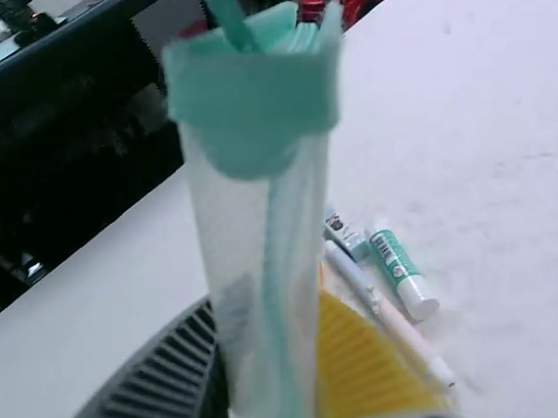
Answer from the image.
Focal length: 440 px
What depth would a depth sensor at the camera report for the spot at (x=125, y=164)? 612 millimeters
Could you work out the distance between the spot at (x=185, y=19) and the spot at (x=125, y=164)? 207 millimeters
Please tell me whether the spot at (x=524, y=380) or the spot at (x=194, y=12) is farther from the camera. the spot at (x=194, y=12)
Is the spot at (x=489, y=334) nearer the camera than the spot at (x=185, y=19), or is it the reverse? the spot at (x=489, y=334)
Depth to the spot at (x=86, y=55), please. 486 millimeters
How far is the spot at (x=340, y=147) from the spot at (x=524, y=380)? 269 millimeters
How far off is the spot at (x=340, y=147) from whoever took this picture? 444 millimeters
